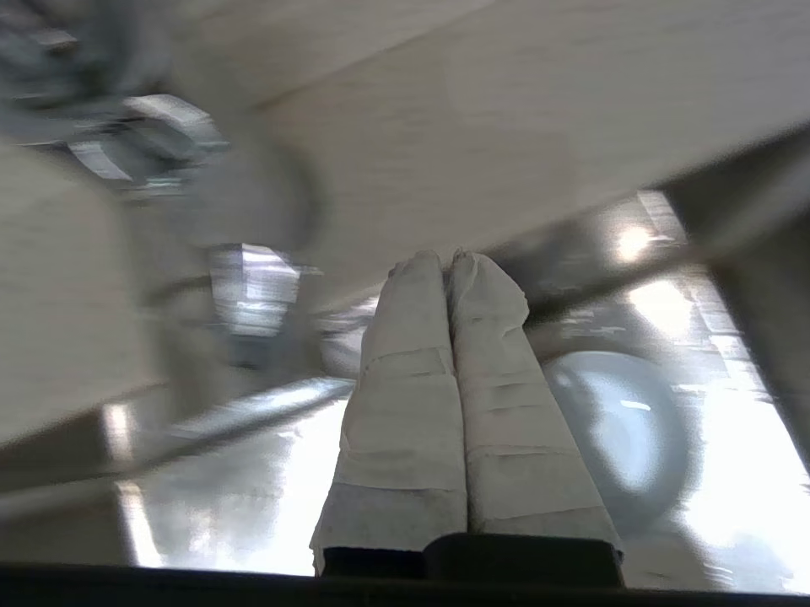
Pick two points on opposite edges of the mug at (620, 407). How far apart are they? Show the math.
Actual size ≈ 11.4 cm
Edges: (594, 351), (668, 509)
Apparent size = √((668 − 594)² + (509 − 351)²) = 174 px
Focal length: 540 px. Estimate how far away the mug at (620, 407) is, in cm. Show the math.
Depth = focal length × actual size / apparent size = 540 × 11.4 / 174 = 35.4 cm
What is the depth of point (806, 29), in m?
0.198
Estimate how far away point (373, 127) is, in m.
0.222
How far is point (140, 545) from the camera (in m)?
0.413
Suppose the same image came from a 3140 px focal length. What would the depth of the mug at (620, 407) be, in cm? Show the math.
Depth = focal length × actual size / apparent size = 3140 × 11.4 / 174 = 205.7 cm
